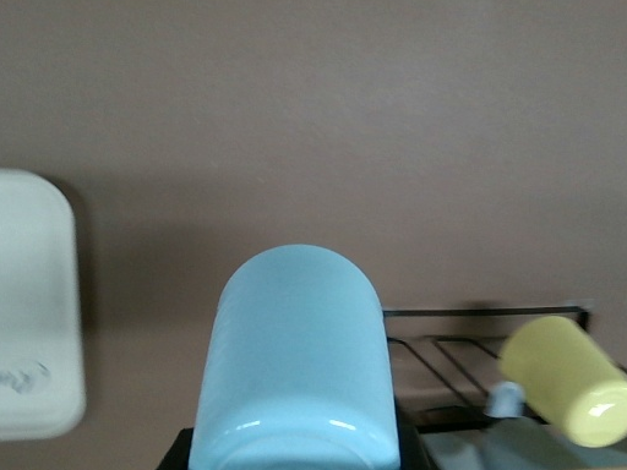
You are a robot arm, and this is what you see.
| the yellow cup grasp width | 6.5 cm |
